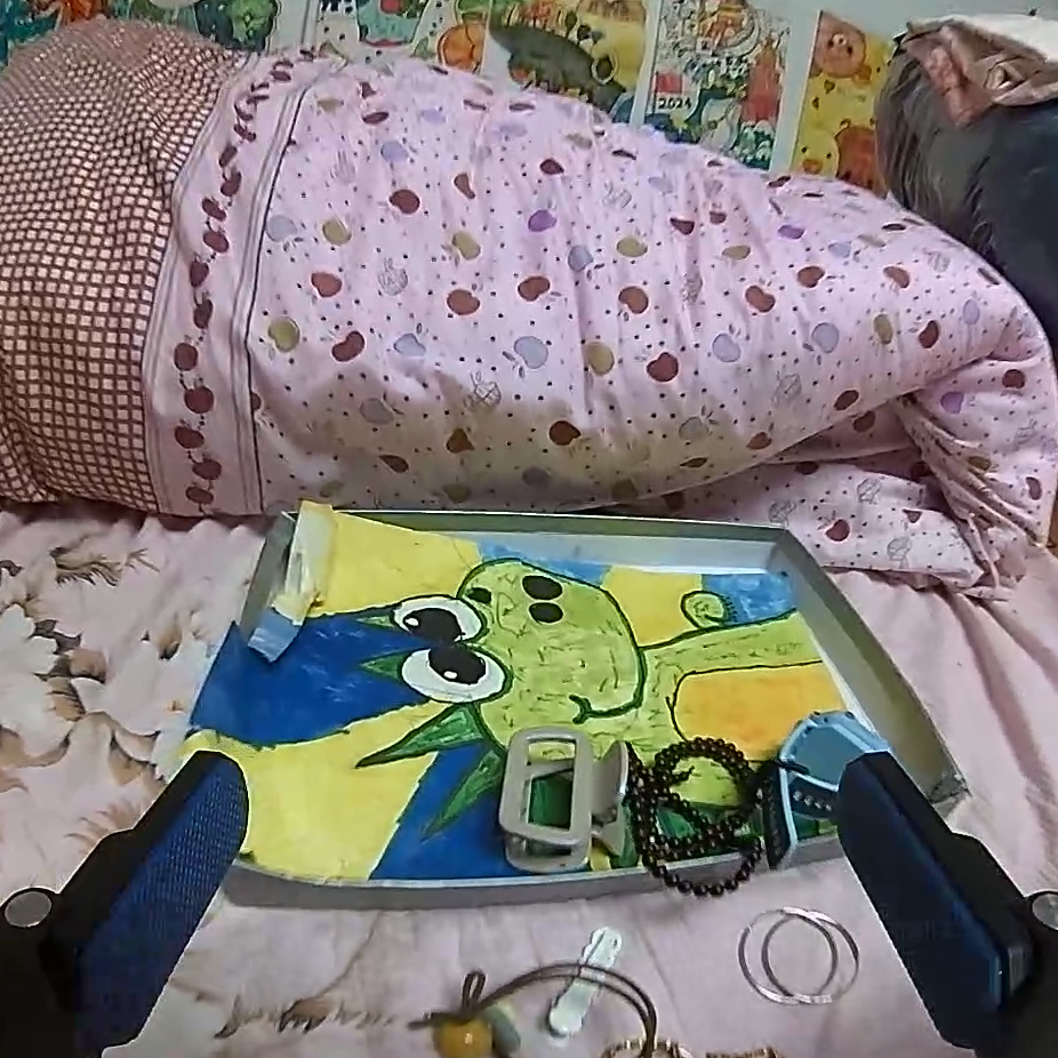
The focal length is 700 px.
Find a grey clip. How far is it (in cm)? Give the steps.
Location: (598, 779)
Endpoints: (500, 796), (622, 803)
Apparent size = sqrt((622 - 500)**2 + (803 - 796)**2) = 122 px
Real size ~ 4.9 cm
Distance from the camera = focal length * real size / apparent size = 700 * 4.9 / 122 = 28.1 cm
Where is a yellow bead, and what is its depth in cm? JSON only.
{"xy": [464, 1043], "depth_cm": 19.4}
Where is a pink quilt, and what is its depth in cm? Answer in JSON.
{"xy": [191, 280], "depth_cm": 35.5}
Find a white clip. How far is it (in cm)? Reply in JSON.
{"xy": [566, 1017], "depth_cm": 21.4}
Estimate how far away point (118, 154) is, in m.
0.351
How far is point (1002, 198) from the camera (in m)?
0.493
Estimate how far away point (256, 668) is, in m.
0.321
